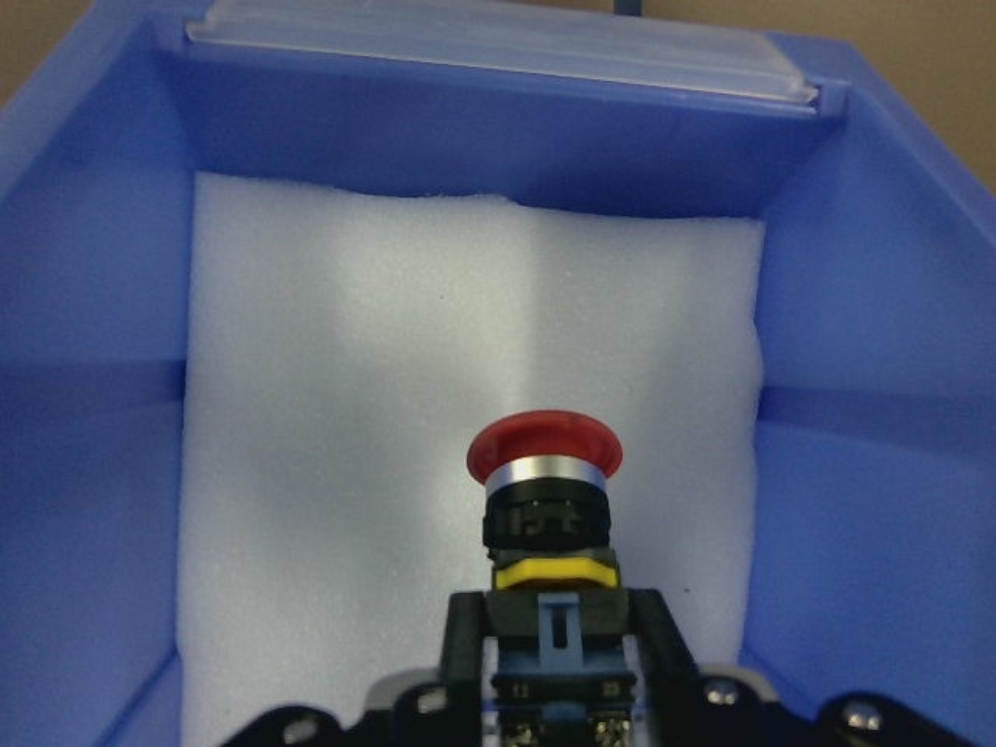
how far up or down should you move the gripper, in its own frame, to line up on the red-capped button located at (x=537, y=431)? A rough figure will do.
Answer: up: 2 in
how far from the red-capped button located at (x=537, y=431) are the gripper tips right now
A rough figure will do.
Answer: approx 2 in
